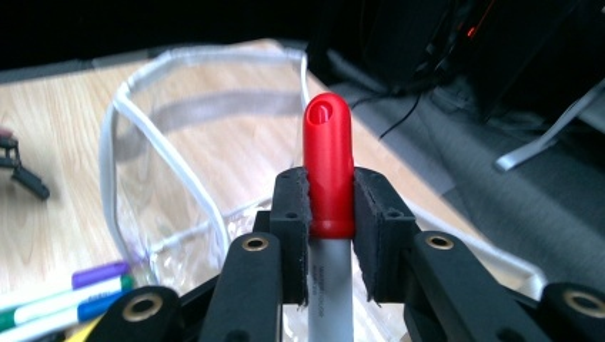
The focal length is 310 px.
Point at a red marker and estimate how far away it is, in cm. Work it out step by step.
Pixel: (326, 128)
Opposite edges: (306, 167), (353, 165)
Apparent span = sqrt((353 - 306)^2 + (167 - 165)^2) = 47 px
True span ≈ 1.6 cm
Distance from the camera = focal length * true span / apparent span = 310 * 1.6 / 47 = 10.6 cm
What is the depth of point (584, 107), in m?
1.420
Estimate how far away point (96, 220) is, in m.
0.346
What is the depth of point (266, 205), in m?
0.392
